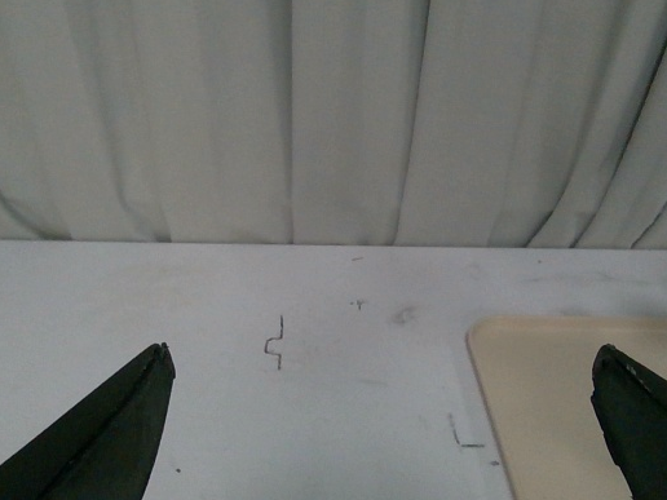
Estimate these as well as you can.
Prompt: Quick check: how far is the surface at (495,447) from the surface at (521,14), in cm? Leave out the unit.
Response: 35.9

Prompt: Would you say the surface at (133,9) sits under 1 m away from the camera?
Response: yes

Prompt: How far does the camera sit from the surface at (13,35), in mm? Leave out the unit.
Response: 448

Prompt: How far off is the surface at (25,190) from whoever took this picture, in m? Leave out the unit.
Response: 0.571

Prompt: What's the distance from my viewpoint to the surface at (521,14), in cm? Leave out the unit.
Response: 44.5

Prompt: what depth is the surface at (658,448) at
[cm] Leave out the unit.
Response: 8.3

